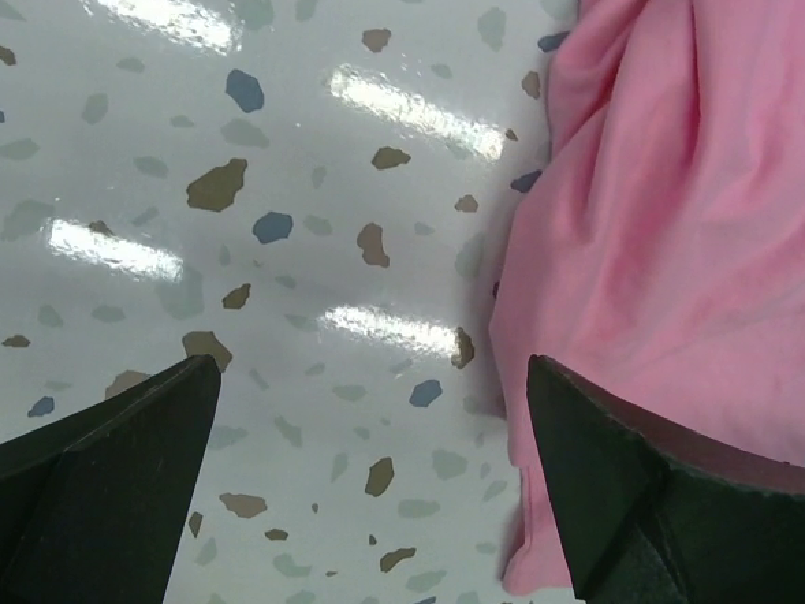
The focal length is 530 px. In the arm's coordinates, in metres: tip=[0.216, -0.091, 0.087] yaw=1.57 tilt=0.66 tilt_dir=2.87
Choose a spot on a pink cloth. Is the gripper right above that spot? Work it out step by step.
Pink cloth: pixel (666, 269)
Going straight down, the gripper lands at: (339, 300)
Error right in the image ≈ 0.134 m
Error up in the image ≈ 0.013 m
Image right, in the arm's axes = (cos(yaw), sin(yaw)) = (cos(1.57), sin(1.57)) = (0.001, 1.000)
Image up, in the arm's axes = (-sin(yaw), cos(yaw)) = (-1.000, 0.001)
Move = error right · image right + error up · image up = 0.134 · (0.001, 1.000) + 0.013 · (-1.000, 0.001) = (-0.013, 0.134) m
New position = tip + move = (0.216, -0.091) + (-0.013, 0.134) = (0.203, 0.043) m
Length of the move = √((-0.013)² + 0.134²) = 0.135 m
Lined up (within 0.02 m)? 0.135 ≥ 0.02, so no
